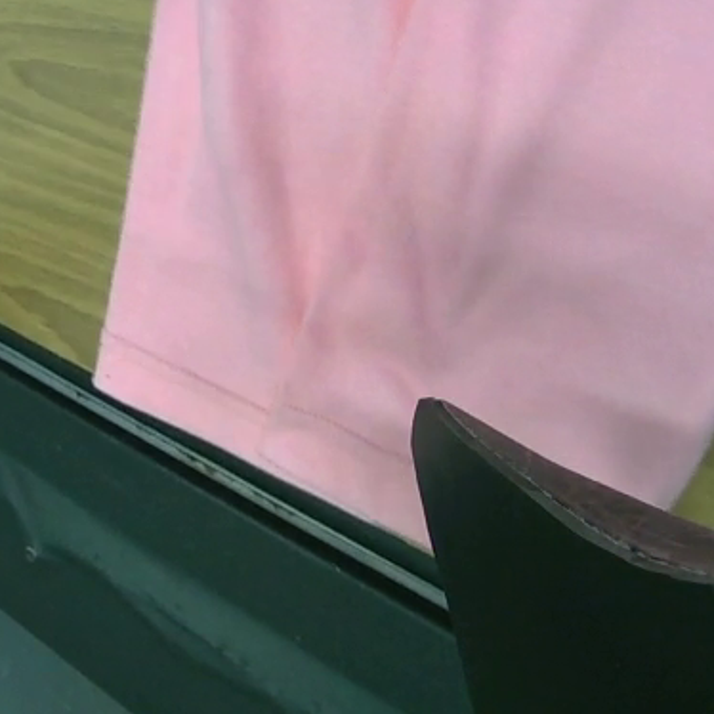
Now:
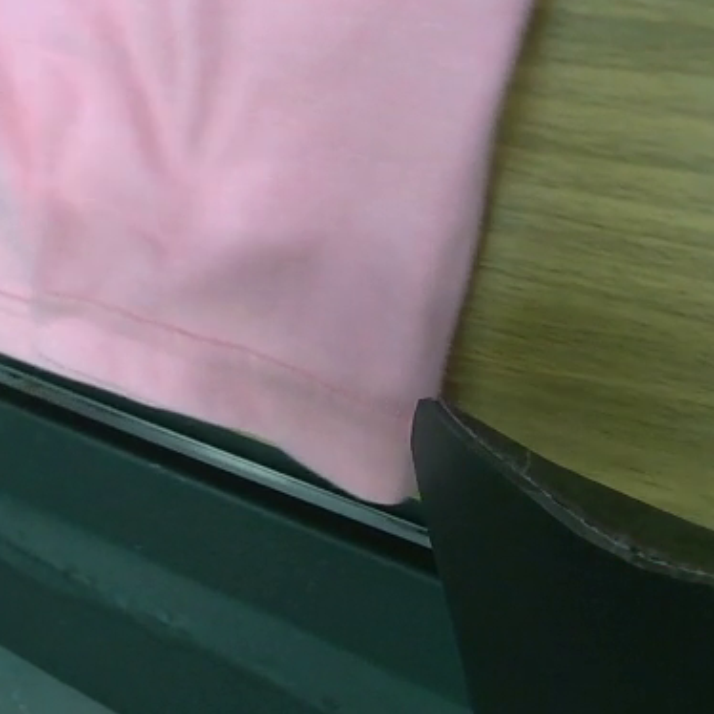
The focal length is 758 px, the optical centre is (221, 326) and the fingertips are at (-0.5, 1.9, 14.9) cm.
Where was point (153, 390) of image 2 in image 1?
[372, 508]
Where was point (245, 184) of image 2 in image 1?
[500, 352]
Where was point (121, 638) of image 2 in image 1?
out of view
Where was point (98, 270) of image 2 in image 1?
[343, 396]
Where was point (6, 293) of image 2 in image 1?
[243, 398]
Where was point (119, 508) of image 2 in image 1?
[287, 600]
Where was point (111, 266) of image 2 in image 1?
[357, 396]
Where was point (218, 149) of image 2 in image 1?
[482, 323]
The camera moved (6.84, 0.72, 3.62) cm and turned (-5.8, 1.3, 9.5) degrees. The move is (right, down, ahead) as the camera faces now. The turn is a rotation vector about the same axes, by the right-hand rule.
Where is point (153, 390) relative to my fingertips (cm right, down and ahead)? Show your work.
Same point in image 1: (372, 508)
Lens distortion: small
Corrected for the turn = (372, 508) rotated by (5.8, -1.3, -9.5) degrees = (373, 403)
Shift in x = 373 − 153 = 220 px
Pixels from centre = 373 − 221 = 152 px
Depth = (focal length × move right − pixels from centre × move ahead) / shift = (758 × 6.84 − 152 × 3.62) / 220 = (5184.72 − 550.24) / 220 = 4634.48 / 220 = 21.1 cm
Right of the camera = (x − centre x) × depth / focal length = (153 − 221) × 21.1 / 758 = -1.9 cm
Down from the camera = (y − centre y) × depth / focal length = (390 − 326) × 21.1 / 758 = 1.8 cm
From the fingertips = (right, down, depth) − fingertips = (-1.9, 1.8, 21.1) − (-0.5, 1.9, 14.9) = (-1.4, -0.1, 6.2) cm
Would the fingertips close on that exact spot? no
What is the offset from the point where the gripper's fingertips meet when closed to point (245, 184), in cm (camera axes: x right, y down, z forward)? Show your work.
Same point in image 1: (500, 352)
Lens distortion: small
Corrected for the turn = (500, 352) rotated by (5.8, -1.3, -9.5) degrees = (476, 231)
Shift in x = 476 − 245 = 231 px
Pixels from centre = 476 − 221 = 255 px
Depth = (focal length × move right − pixels from centre × move ahead) / shift = (758 × 6.84 − 255 × 3.62) / 231 = (5184.72 − 923.1) / 231 = 4261.62 / 231 = 18.4 cm
Right of the camera = (x − centre x) × depth / focal length = (245 − 221) × 18.4 / 758 = 0.6 cm
Down from the camera = (y − centre y) × depth / focal length = (184 − 326) × 18.4 / 758 = -3.4 cm
From the fingertips = (right, down, depth) − fingertips = (0.6, -3.4, 18.4) − (-0.5, 1.9, 14.9) = (1.1, -5.3, 3.5) cm
Would the fingertips close on that exact spot? no
